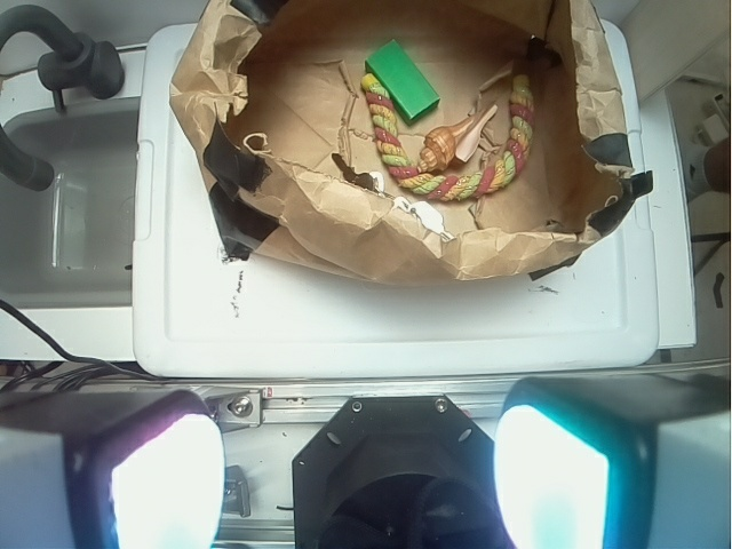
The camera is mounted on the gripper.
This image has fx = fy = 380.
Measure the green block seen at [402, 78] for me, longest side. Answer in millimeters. It measures roughly 66 mm.
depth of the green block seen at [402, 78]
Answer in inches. 11.5 in.
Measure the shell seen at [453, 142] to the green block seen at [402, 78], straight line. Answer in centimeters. Close to 6.7 cm.
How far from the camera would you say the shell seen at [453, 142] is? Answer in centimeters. 28.4 cm or so.
